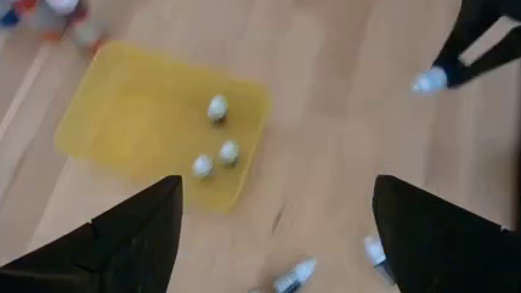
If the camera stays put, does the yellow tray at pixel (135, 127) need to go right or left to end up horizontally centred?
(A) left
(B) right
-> (B)
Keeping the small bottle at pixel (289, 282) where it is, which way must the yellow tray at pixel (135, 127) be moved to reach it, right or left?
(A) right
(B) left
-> (A)
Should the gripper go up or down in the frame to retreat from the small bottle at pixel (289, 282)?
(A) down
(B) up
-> (B)
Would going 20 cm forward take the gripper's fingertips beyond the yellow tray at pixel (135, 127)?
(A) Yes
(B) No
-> (B)
